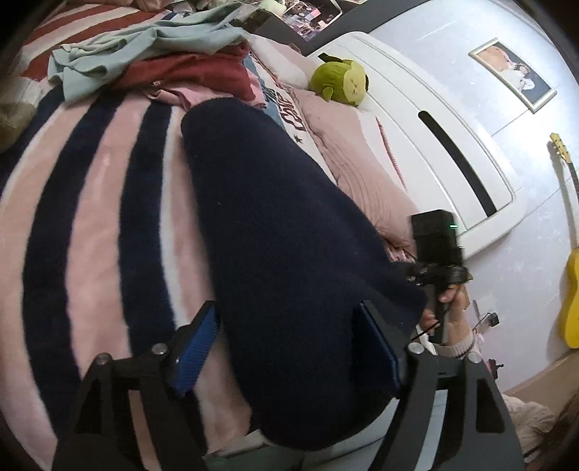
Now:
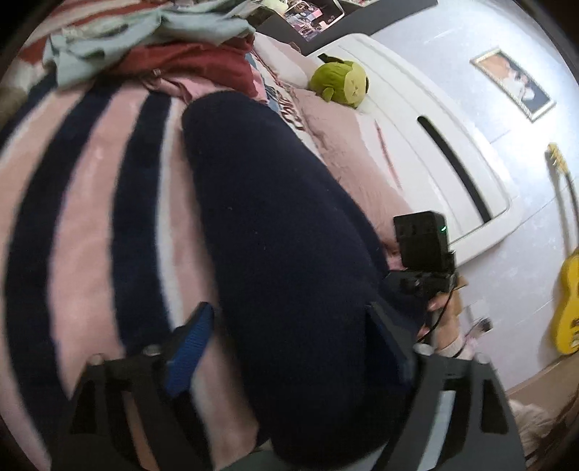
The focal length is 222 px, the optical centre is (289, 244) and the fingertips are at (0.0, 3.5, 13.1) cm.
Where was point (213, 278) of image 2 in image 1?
[211, 274]
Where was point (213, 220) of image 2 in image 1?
[208, 217]
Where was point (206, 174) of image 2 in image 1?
[203, 174]
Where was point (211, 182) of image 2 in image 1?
[206, 182]
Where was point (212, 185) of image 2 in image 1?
[206, 185]
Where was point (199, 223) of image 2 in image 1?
[198, 222]
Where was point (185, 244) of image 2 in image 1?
[185, 241]
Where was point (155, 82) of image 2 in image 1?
[156, 92]
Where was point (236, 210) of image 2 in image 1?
[233, 210]
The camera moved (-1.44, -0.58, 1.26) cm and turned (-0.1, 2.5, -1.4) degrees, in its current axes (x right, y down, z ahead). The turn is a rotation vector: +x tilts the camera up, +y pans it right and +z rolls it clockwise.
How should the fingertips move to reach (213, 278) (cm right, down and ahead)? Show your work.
Same point in image 1: (211, 274)
Lens distortion: small
Corrected for the turn = (211, 274) rotated by (0.1, -2.5, 1.4) degrees = (199, 272)
Parallax in x = 199 - 213 = -14 px
Pixels from centre = 199 - 289 = -90 px
Depth = (focal length · move right - pixels from centre · move ahead) / parallax = (222 · (-1.44) - (-90) · 1.26) / (-14) = (-319.68 - (-113.4)) / (-14) = -206.28 / (-14) = 14.7 cm
Right of the camera ≈ -5.3 cm
Down from the camera ≈ 2.3 cm
Offset = (right, down, depth) - fingertips = (-5.3, 2.3, 14.7) - (0.0, 3.5, 13.1) = (-5.3, -1.2, 1.6) cm
Between the fingers? no
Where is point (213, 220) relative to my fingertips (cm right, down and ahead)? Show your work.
Same point in image 1: (208, 217)
Lens distortion: too large to triangulate
Depth ≈ 14.2 cm
Right of the camera ≈ -5.1 cm
Down from the camera ≈ -1.6 cm
Offset = (right, down, depth) - fingertips = (-5.1, -1.6, 14.2) - (0.0, 3.5, 13.1) = (-5.1, -5.1, 1.1) cm
Between the fingers? no
